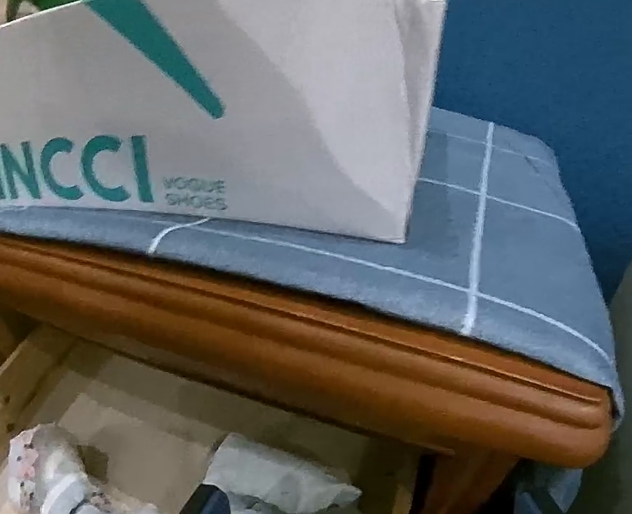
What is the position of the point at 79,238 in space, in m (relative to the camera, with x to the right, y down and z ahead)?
(-0.107, -0.014, 0.185)

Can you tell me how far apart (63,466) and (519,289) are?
0.34m

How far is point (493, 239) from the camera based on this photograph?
0.702 ft

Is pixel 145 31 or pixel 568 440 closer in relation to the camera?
pixel 568 440

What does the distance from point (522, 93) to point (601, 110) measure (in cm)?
9.1

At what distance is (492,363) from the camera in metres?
0.14

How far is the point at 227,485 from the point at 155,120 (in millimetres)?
239

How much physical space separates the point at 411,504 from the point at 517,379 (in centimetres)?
17.7

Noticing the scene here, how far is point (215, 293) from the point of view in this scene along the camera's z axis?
165 millimetres

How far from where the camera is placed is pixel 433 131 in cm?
37.6

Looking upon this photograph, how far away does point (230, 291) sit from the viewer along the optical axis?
16.5cm

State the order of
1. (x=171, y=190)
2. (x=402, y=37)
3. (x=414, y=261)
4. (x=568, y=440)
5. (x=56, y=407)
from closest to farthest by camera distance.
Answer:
1. (x=568, y=440)
2. (x=402, y=37)
3. (x=414, y=261)
4. (x=171, y=190)
5. (x=56, y=407)

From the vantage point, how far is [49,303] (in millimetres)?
187

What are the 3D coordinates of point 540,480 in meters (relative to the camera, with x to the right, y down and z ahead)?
(0.121, 0.116, 0.197)

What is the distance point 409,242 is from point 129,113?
0.467ft

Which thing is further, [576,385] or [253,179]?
[253,179]

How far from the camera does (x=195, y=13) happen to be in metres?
0.16

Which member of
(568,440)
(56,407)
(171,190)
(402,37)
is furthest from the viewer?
(56,407)

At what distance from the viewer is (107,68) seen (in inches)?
6.92

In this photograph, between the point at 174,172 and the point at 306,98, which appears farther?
the point at 174,172

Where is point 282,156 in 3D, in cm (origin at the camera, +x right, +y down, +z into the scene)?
(-1.4, -4.3, 18.6)

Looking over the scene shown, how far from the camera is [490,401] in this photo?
0.455 ft

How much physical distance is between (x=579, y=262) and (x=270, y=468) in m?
0.24
